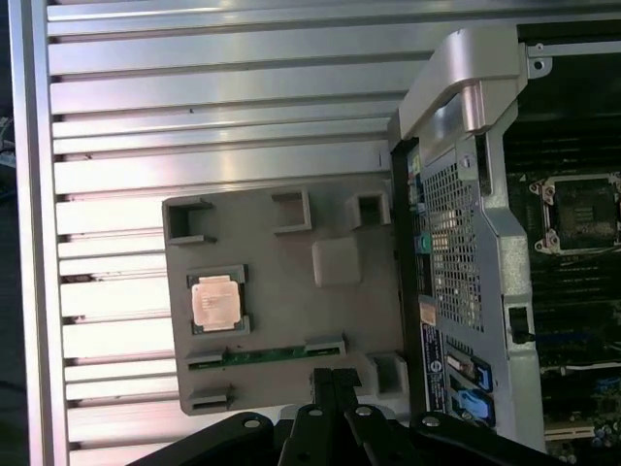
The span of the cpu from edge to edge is 0.043 m.
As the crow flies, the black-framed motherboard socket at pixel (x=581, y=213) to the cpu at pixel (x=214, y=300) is 0.355 m.
